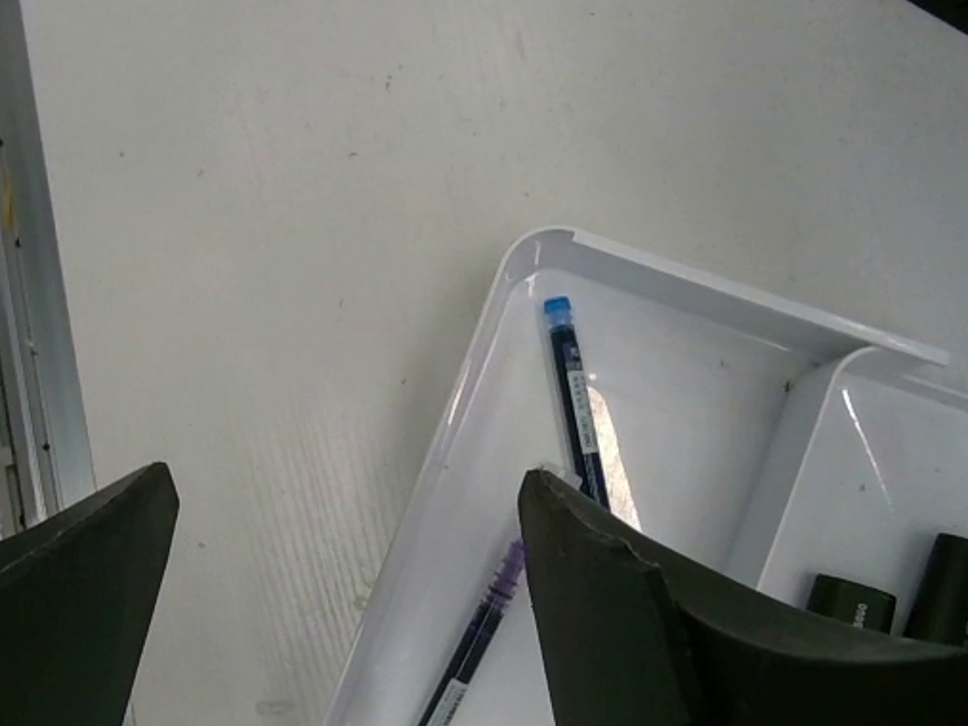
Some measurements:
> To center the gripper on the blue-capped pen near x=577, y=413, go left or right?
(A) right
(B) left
(A) right
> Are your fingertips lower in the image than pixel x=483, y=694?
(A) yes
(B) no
(B) no
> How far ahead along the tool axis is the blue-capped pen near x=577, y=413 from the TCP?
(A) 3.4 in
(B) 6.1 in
(A) 3.4 in
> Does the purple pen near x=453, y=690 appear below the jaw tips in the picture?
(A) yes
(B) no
(A) yes
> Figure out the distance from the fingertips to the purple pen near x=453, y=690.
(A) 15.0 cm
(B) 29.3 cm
(A) 15.0 cm
